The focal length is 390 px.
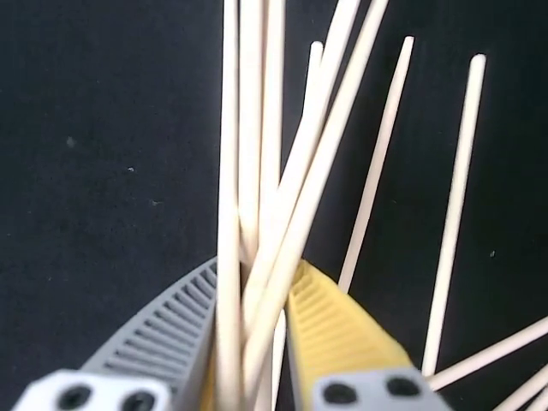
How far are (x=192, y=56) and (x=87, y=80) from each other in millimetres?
54

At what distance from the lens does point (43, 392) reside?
0.231ft

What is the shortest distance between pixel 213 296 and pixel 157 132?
0.11 meters

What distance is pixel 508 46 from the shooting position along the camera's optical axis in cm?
17.2

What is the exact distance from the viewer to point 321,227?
0.611 ft

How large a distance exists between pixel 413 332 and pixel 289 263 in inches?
4.07

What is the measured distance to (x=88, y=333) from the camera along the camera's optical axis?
0.665ft

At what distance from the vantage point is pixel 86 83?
0.630ft

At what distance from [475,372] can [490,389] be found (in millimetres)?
10

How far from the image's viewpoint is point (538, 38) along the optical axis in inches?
6.70

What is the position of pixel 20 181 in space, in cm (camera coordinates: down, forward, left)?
(-1.0, 20.0, 12.5)

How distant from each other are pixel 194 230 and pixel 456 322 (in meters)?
0.13

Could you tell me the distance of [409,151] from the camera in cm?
18.0

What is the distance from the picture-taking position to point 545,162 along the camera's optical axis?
17.4cm

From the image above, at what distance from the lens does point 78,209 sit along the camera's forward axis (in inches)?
7.79

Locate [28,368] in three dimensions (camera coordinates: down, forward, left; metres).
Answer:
(0.090, 0.208, 0.126)

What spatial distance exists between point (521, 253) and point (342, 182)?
86 mm

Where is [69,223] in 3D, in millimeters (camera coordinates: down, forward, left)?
(11, 199, 99)
